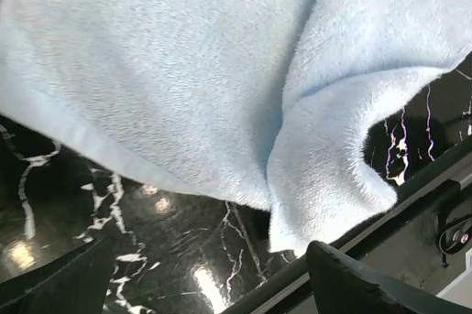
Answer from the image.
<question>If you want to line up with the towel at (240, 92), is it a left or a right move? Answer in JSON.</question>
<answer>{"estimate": "right"}</answer>
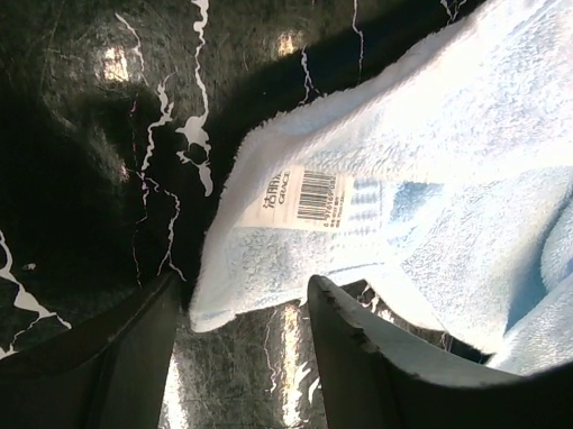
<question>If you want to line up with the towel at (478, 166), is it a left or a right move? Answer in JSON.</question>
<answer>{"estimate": "right"}</answer>
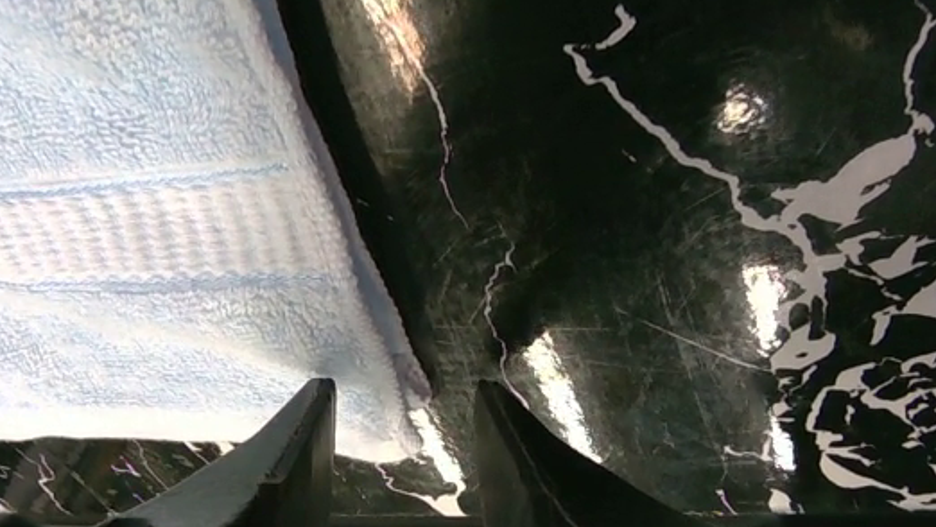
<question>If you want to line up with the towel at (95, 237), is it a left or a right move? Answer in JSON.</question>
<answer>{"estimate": "left"}</answer>
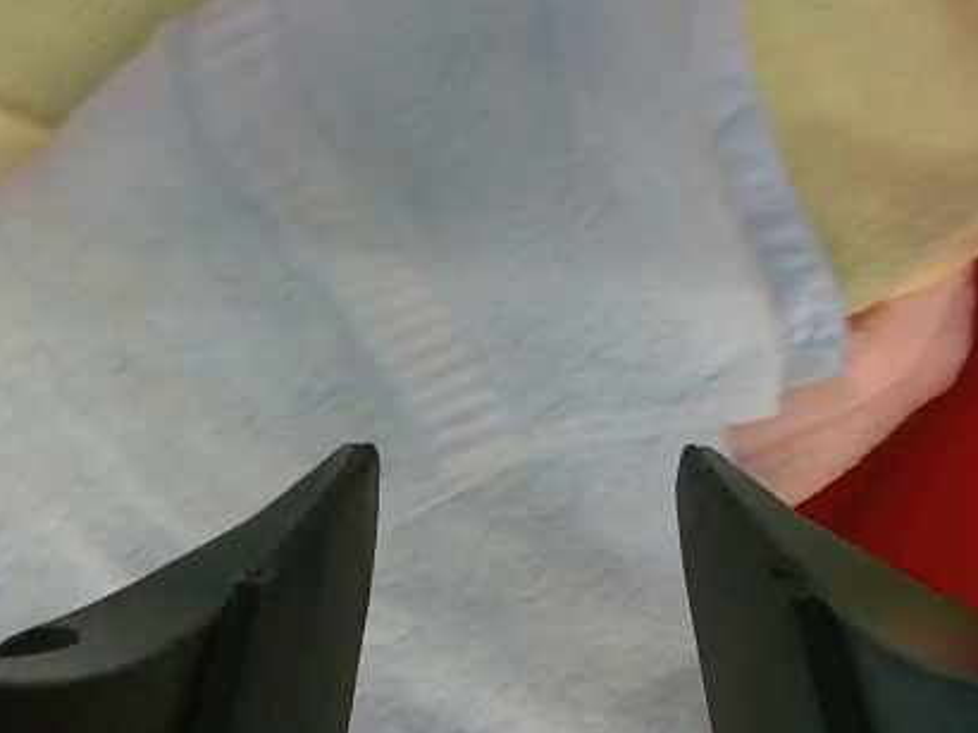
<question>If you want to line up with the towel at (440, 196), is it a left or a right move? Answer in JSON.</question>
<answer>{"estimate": "left"}</answer>
